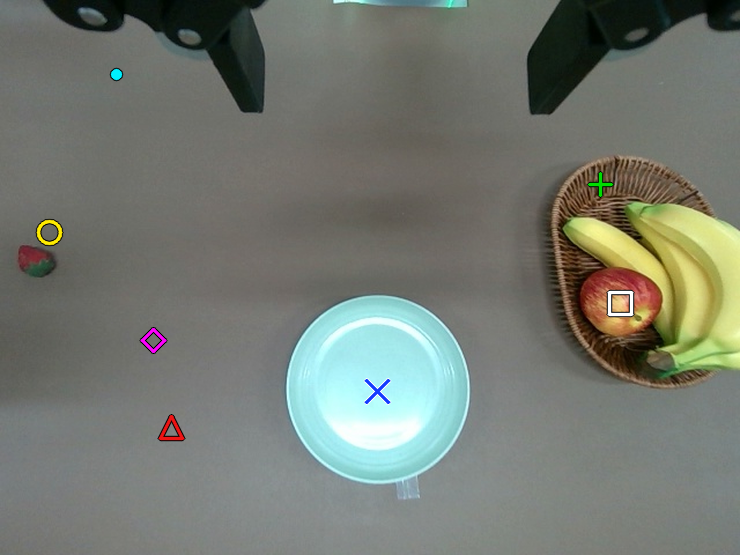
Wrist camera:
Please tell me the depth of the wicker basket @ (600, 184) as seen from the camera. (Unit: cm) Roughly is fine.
56
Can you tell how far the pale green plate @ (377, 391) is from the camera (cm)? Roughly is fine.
50
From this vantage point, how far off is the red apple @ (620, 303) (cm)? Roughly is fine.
47
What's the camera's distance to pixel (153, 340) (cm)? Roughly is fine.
51
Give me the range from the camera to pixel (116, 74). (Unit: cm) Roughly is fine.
60
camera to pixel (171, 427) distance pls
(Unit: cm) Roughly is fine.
49
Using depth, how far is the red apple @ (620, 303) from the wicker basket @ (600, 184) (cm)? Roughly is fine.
17
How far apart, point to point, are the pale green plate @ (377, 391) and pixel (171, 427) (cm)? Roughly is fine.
23
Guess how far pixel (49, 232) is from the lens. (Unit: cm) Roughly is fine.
54
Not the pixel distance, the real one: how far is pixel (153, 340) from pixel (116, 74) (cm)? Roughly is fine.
37
